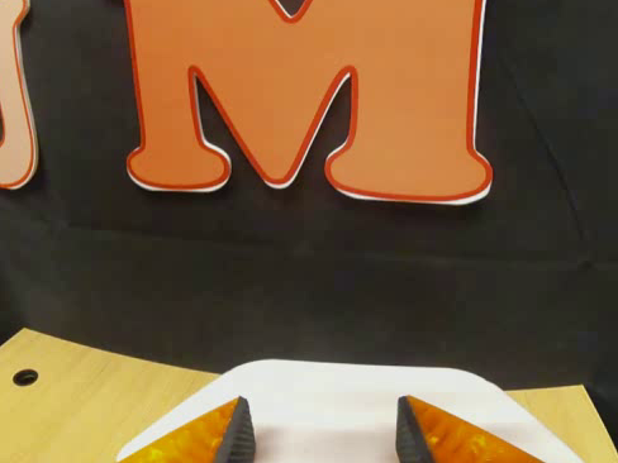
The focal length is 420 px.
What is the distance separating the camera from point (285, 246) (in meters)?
0.40

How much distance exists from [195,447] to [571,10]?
15.26 inches

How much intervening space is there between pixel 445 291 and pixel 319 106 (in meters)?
0.25

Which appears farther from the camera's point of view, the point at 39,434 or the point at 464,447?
the point at 39,434

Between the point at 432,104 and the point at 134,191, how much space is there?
11.80 inches

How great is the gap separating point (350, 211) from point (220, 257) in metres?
0.15

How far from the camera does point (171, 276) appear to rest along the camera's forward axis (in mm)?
451

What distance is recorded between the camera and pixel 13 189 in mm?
424

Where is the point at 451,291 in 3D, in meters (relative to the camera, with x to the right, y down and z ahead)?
(0.149, 0.071, 0.400)

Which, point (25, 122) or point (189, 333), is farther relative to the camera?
point (189, 333)

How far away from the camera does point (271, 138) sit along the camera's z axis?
0.33 m

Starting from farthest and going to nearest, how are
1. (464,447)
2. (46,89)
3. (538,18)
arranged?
(46,89) → (538,18) → (464,447)

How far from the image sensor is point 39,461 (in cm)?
38.0

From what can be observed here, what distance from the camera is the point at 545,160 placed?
30.5 centimetres

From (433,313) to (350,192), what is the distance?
7.39 inches

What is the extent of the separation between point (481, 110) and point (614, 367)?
1.547 ft

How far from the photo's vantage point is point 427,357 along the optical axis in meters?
0.47

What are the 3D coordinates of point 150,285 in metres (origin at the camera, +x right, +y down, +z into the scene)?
(-0.196, 0.075, 0.469)

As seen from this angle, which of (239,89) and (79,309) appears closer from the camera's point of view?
(239,89)

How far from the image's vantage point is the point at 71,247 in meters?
0.46

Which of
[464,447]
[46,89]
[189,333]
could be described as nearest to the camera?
[464,447]

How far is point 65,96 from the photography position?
1.108 ft

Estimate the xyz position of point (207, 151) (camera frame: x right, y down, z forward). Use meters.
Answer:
(-0.090, -0.080, 0.343)
